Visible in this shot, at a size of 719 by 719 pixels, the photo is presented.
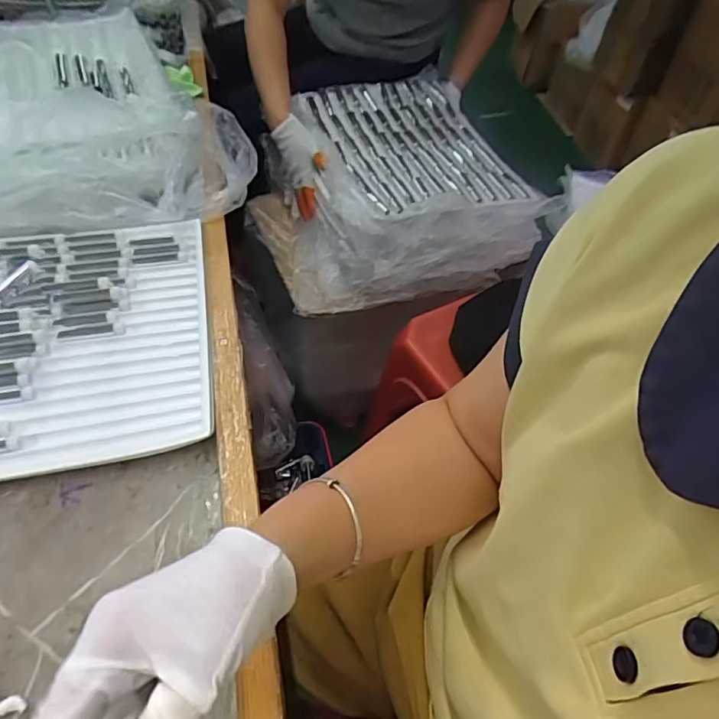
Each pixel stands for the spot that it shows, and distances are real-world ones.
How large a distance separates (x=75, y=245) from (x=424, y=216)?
489 millimetres

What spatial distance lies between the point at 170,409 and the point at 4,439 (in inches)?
5.34

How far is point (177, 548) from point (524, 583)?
11.04 inches

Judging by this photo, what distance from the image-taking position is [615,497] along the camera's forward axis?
0.729ft

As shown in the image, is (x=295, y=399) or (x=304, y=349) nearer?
(x=304, y=349)

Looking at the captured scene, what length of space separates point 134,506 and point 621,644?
1.225ft

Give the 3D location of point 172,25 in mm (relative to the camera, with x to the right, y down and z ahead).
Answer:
(-380, -678, 1088)

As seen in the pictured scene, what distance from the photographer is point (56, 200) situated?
0.624 metres

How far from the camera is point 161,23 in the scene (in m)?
1.102

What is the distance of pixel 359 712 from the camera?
0.500m

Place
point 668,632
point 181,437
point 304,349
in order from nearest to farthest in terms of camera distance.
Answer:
point 668,632 < point 181,437 < point 304,349

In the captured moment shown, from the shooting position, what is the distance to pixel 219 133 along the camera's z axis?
797mm

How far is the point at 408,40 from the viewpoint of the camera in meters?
1.160

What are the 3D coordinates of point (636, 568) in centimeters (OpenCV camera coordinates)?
(10.9, 8.3, 21.2)

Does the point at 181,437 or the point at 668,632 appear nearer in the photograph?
the point at 668,632

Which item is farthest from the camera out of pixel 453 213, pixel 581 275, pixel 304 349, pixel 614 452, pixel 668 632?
pixel 304 349

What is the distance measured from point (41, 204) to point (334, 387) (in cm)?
63.2

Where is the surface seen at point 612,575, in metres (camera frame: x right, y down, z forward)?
(0.104, 0.089, 0.221)

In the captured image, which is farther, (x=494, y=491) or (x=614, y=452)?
(x=494, y=491)

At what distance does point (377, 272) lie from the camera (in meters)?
0.827

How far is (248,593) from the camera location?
0.818 ft

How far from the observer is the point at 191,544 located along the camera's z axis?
1.406 feet

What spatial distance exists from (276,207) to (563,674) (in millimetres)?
1008
